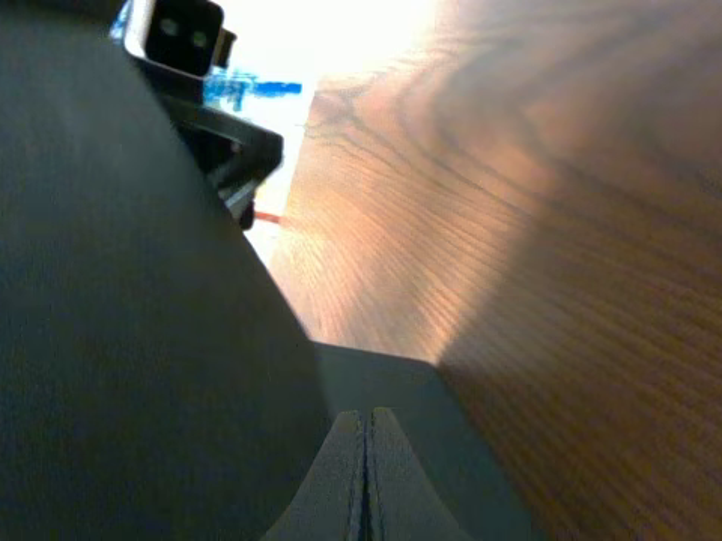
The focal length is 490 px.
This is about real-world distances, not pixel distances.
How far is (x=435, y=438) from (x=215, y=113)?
187 mm

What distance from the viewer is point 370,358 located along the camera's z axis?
0.28m

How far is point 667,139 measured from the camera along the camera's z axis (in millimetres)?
173

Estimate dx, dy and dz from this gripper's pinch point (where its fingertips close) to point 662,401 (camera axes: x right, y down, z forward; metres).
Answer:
(0.098, 0.008, 0.062)

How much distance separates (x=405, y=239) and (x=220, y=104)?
878 mm

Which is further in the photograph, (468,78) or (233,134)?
(468,78)

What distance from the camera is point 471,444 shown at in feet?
0.78

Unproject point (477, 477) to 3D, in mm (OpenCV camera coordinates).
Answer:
(52, 91, 216)

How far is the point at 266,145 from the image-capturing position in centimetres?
22.0

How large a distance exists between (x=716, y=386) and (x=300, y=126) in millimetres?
1105

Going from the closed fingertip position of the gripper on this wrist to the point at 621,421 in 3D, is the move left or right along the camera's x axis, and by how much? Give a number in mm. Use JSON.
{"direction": "right", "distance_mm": 92}

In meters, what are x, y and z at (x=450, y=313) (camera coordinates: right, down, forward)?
(0.053, 0.026, 0.293)

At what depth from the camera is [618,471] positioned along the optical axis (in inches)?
6.58

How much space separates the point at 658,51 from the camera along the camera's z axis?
0.18m

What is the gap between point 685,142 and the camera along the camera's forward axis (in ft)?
0.54

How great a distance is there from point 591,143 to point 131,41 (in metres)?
0.23

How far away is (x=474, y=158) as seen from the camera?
0.30m

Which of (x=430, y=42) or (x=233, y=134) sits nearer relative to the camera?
(x=233, y=134)

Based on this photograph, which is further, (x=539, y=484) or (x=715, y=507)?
(x=539, y=484)

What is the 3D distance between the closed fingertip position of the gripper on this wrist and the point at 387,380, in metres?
0.17

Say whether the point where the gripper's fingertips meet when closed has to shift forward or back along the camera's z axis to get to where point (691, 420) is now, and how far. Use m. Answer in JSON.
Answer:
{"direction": "forward", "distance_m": 0.052}

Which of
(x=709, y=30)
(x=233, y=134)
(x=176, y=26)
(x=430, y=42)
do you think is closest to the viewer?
(x=709, y=30)

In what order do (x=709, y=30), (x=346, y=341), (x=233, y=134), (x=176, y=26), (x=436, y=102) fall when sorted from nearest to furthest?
(x=709, y=30), (x=233, y=134), (x=176, y=26), (x=436, y=102), (x=346, y=341)

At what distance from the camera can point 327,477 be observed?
0.07m

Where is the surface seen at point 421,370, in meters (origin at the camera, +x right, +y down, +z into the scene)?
(0.036, 0.059, 0.290)

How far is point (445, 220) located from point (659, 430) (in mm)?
187

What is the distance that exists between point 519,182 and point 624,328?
3.99 inches
